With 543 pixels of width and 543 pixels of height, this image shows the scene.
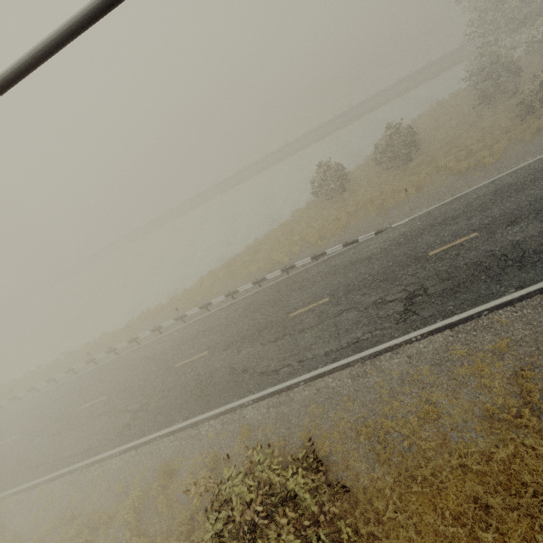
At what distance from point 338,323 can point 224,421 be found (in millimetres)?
6588

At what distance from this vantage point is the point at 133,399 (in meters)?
15.3

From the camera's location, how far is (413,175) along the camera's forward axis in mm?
19562

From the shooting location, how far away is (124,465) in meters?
12.6

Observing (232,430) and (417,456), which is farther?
(232,430)

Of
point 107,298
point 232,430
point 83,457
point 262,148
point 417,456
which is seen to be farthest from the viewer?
point 262,148

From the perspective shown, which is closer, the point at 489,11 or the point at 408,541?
the point at 408,541

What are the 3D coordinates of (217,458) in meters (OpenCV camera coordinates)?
(-2.12, 7.36, 10.68)

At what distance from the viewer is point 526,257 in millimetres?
10602

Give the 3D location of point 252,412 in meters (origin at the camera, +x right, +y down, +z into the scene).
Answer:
(-0.81, 5.96, 11.46)

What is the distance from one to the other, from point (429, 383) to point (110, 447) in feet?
49.0

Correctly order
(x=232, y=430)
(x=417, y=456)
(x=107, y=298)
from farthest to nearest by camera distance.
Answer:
(x=107, y=298), (x=232, y=430), (x=417, y=456)

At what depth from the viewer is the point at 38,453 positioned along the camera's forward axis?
15.8 m

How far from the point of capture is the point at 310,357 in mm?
11891

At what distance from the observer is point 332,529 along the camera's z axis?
303 inches

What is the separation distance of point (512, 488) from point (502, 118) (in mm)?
22575

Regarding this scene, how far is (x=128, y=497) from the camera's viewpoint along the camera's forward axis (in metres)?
11.2

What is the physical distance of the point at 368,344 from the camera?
11102 millimetres

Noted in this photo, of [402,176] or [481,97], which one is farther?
[481,97]

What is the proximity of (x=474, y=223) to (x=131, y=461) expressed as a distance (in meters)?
19.7
